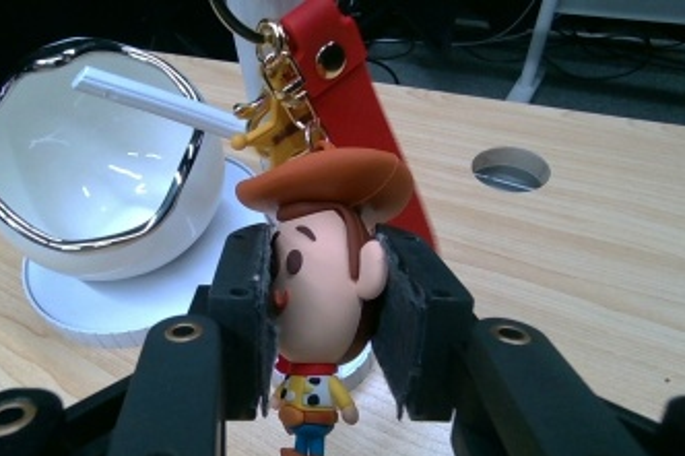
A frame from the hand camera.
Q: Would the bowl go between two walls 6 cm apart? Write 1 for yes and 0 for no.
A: 0
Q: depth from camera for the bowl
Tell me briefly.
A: 29.4 cm from the camera.
